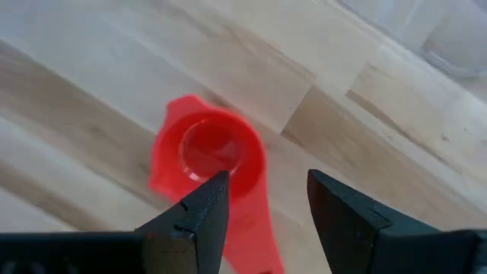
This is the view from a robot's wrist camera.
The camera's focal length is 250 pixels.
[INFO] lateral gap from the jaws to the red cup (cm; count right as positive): -3
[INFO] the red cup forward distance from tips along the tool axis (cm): 4
